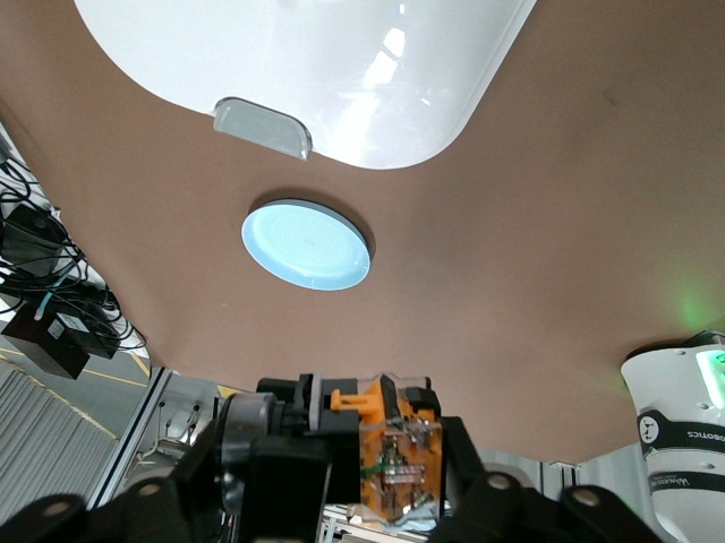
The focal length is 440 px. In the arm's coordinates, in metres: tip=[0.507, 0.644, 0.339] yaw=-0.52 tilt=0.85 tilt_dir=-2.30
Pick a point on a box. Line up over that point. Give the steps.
Box: at (341, 79)
Where the gripper would land: (414, 131)
Error right in the image ≈ -0.046 m
Error up in the image ≈ 0.029 m
Image right, in the arm's axes = (cos(yaw), sin(yaw)) = (cos(-0.52), sin(-0.52)) = (0.868, -0.497)
Image up, in the arm's axes = (-sin(yaw), cos(yaw)) = (0.497, 0.868)
Move = error right × image right + error up × image up = -0.046 × (0.868, -0.497) + 0.029 × (0.497, 0.868) = (-0.026, 0.048) m
Target = tip + move = (0.507, 0.644) + (-0.026, 0.048) = (0.481, 0.692) m
Length of the move = √((-0.026)² + 0.048²) = 0.055 m
Lined up already (within 0.02 m)? 0.055 ≥ 0.02, so no
